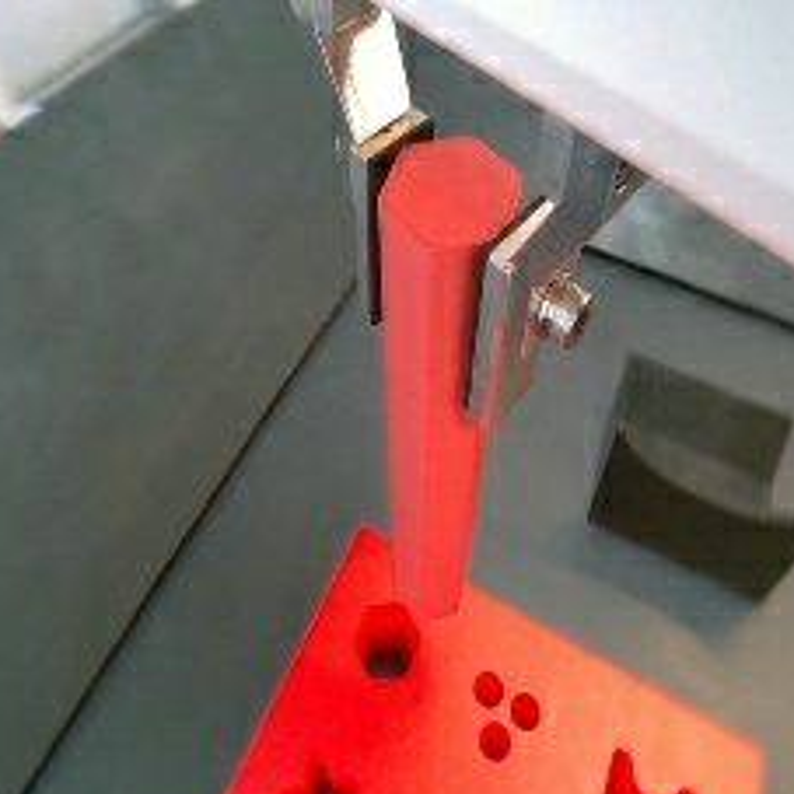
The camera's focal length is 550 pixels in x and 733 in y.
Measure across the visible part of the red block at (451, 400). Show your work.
True size ≈ 15.3 cm
Opposite edges: (451, 141), (451, 610)
Size in the image = 610 − 141 = 469 px
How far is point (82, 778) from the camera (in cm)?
30.9
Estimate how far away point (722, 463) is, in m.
0.411
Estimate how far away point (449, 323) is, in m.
0.128
